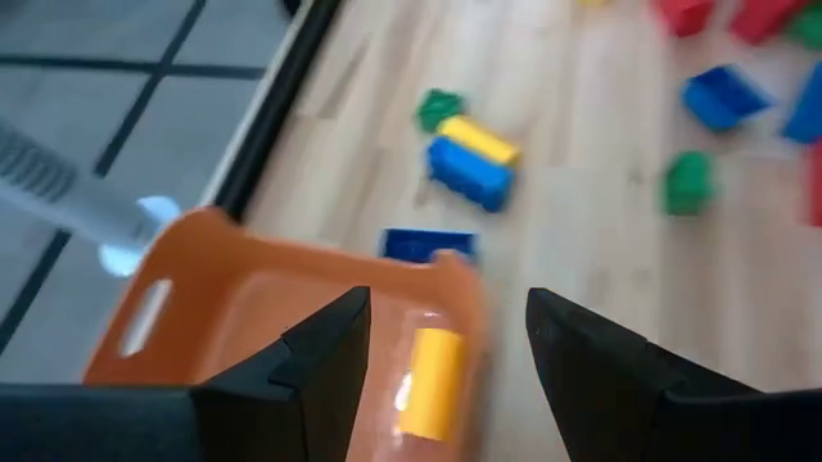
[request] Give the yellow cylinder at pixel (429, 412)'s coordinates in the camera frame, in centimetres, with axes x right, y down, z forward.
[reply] (0.8, 9.9, 23.1)
